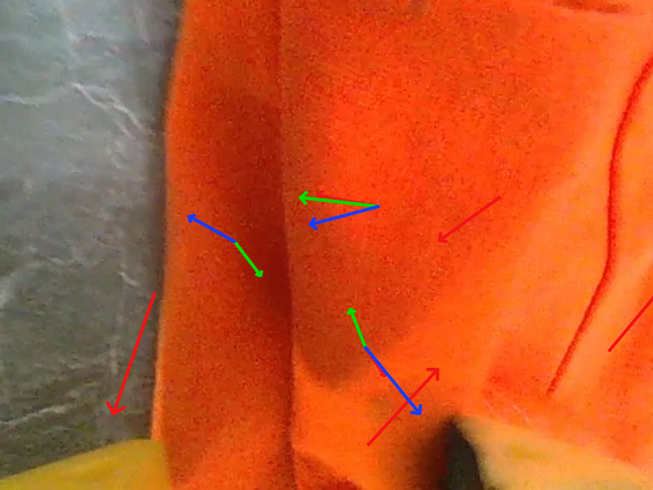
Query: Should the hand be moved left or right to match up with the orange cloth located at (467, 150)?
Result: Right.
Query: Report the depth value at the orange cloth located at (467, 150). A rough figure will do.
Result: Around 4 inches.
